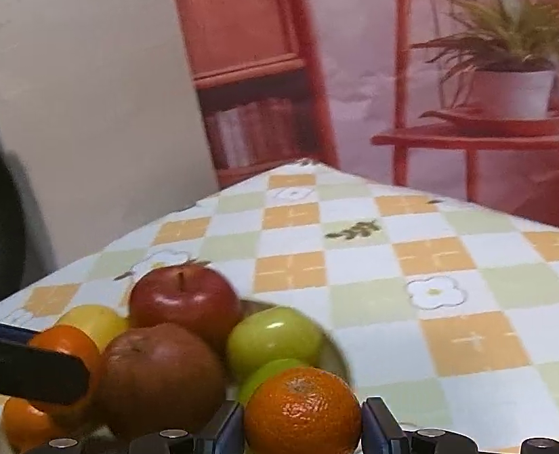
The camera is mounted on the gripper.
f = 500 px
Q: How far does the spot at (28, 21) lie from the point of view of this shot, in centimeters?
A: 108.0 centimeters
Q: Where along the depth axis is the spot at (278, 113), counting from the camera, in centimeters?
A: 81.7 centimeters
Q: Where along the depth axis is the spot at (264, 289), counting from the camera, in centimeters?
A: 37.2 centimeters
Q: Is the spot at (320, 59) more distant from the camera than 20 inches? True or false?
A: true
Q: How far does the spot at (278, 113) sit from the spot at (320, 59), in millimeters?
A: 112 millimeters
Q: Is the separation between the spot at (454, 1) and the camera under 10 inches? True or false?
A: false
